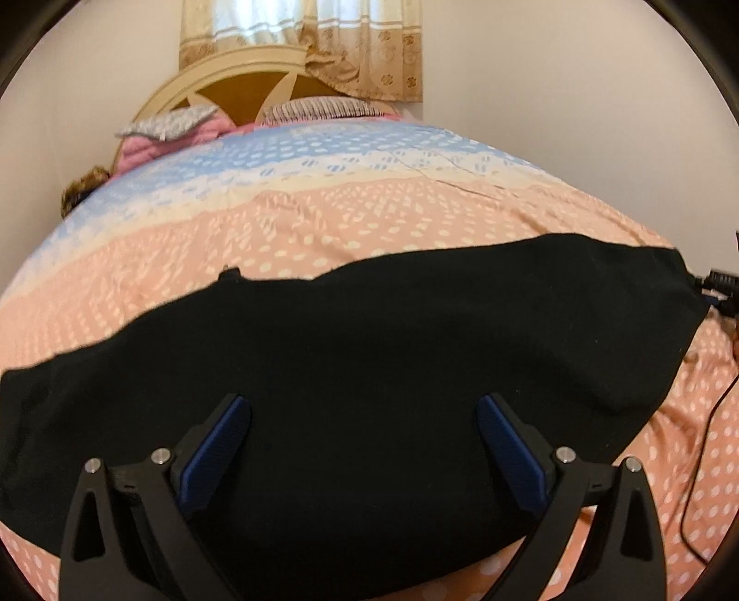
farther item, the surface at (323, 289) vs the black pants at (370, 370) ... The surface at (323, 289)
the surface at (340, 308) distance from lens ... 14 cm
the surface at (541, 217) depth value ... 26 cm
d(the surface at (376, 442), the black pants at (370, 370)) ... 3 cm
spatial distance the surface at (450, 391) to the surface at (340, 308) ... 6 cm
